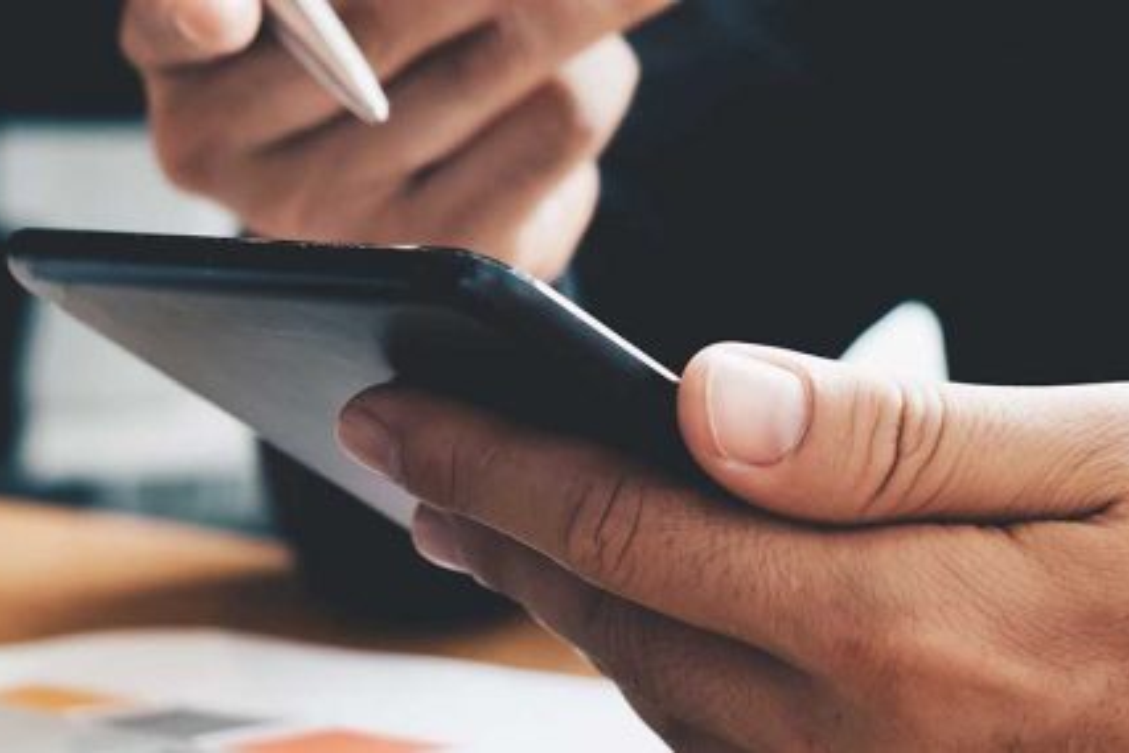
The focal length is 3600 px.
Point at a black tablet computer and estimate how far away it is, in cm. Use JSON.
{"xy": [352, 339], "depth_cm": 69.0}
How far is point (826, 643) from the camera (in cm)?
71.7
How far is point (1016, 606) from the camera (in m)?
0.718
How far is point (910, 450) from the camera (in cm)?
70.9
